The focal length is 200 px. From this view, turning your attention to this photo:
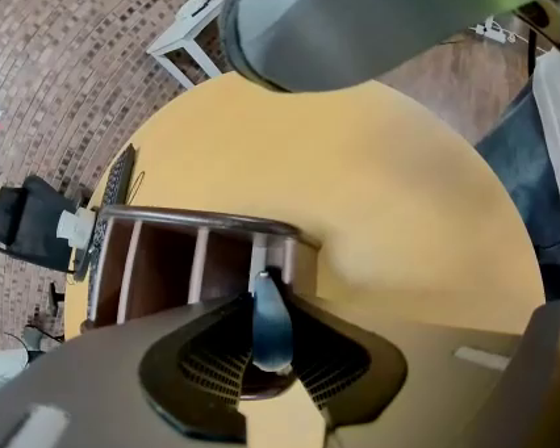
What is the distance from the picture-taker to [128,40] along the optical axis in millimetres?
780

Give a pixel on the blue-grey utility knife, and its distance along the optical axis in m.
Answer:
(271, 318), 0.087 m

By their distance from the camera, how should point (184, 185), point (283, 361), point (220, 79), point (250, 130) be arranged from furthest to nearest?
point (220, 79) → point (184, 185) → point (250, 130) → point (283, 361)

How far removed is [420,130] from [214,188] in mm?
254

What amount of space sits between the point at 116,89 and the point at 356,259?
171.5cm

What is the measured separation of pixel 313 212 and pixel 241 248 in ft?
0.267

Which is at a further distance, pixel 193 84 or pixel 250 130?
pixel 193 84

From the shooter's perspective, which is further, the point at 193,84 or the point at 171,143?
the point at 193,84

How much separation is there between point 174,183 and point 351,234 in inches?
11.31

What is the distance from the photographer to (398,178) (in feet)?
0.548

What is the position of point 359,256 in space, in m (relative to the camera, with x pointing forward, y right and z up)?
(0.168, 0.069, -0.029)

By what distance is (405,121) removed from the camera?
173 millimetres

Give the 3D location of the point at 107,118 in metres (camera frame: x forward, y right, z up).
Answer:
(0.991, -1.230, 0.720)

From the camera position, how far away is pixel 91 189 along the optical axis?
1138 mm

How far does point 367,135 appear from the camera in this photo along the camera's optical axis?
0.187m

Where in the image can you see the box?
[192,259]

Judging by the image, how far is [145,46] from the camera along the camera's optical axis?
0.894m

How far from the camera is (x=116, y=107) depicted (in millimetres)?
997

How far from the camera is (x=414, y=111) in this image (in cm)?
17.0
